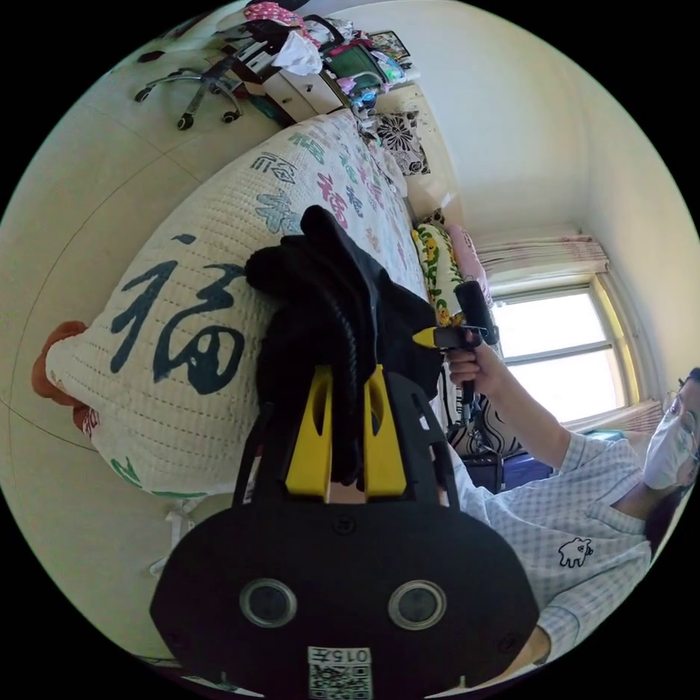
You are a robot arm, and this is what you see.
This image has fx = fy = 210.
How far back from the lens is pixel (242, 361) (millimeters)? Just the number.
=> 151
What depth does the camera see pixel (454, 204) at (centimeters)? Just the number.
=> 204.8
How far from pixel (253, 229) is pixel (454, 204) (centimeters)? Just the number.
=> 288.1
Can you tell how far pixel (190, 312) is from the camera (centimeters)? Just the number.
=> 12.4
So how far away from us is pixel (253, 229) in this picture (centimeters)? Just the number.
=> 17.9
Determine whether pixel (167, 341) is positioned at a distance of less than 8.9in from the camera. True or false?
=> true
